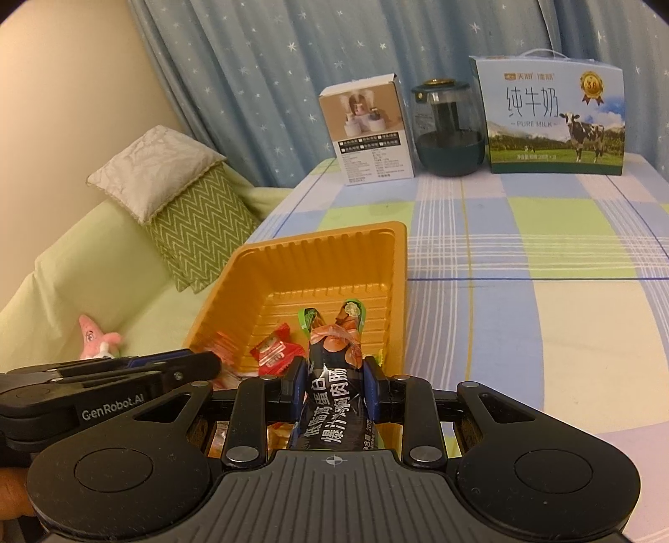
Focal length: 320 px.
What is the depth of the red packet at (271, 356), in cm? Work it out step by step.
Actual size ≈ 4.2 cm
Edge pixels: (258, 368), (292, 340)
Size in the image = √((292 - 258)² + (368 - 340)²) = 44 px
Depth = focal length · actual size / size in the image = 320 · 4.2 / 44 = 30.5 cm
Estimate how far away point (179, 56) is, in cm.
96.9
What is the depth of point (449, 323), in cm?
29.2
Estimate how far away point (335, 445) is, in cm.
9.6
